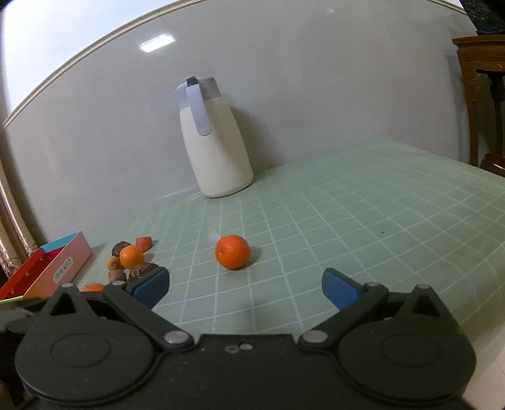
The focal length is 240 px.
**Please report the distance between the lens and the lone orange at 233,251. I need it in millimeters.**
249 millimeters.

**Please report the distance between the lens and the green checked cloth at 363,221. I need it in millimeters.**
267 millimeters.

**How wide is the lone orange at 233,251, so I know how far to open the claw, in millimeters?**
40 millimeters.

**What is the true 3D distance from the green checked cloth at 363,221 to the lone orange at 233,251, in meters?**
0.164 meters.

